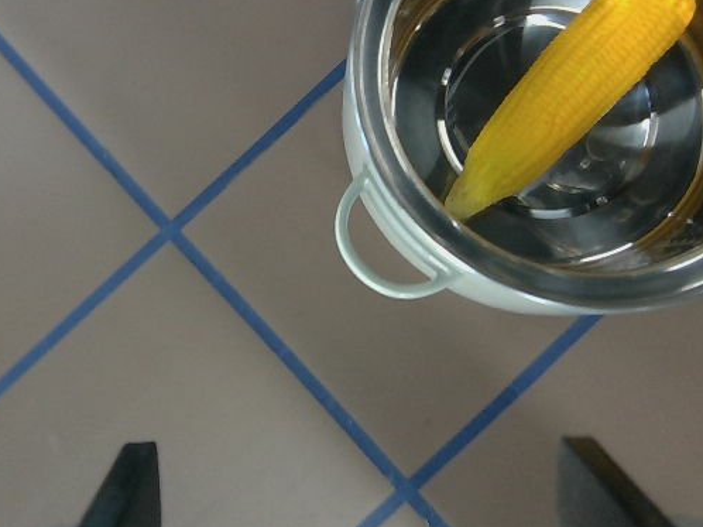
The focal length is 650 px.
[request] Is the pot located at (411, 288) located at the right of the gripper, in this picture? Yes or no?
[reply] Yes
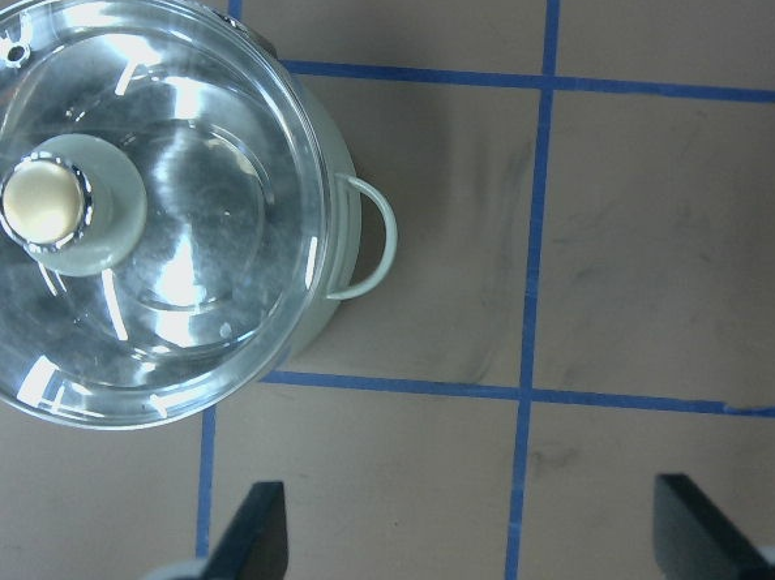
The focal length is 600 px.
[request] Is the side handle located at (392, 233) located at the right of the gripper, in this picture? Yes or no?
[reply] No
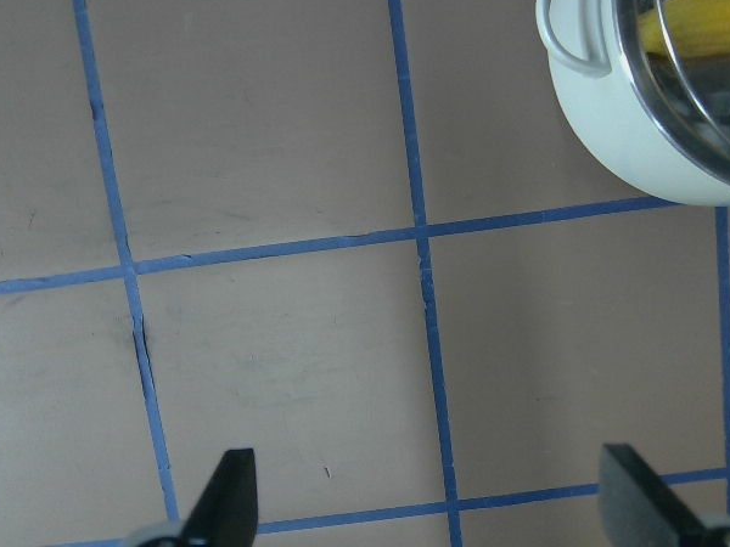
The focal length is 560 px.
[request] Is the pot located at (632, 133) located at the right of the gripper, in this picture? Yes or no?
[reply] Yes
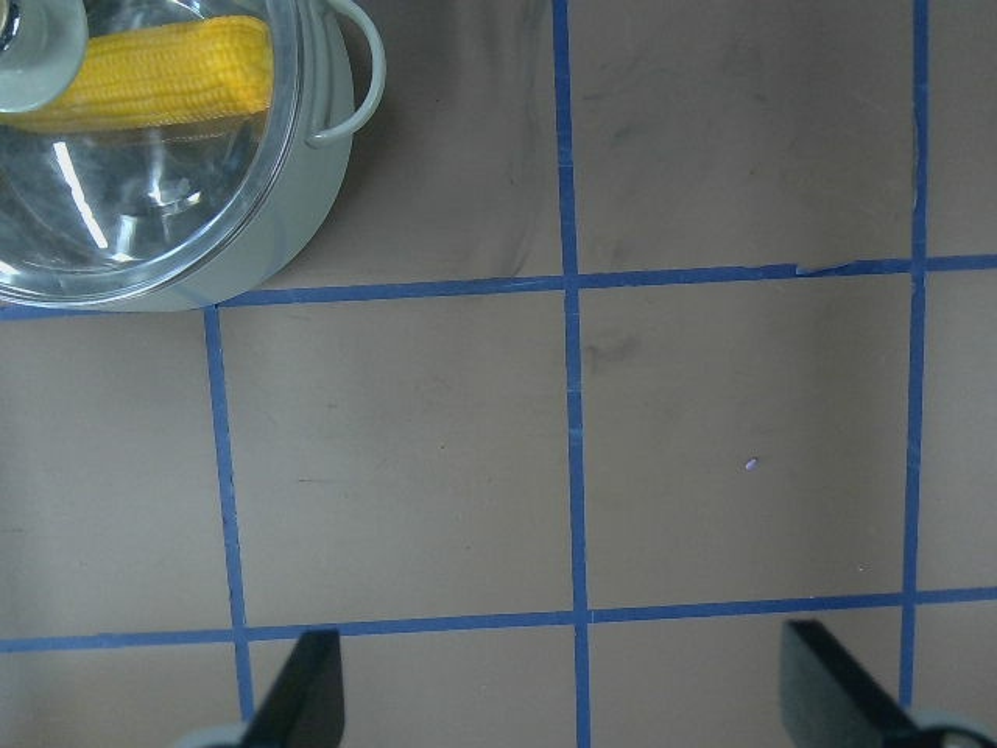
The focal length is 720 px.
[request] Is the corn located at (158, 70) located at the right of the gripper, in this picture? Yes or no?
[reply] No
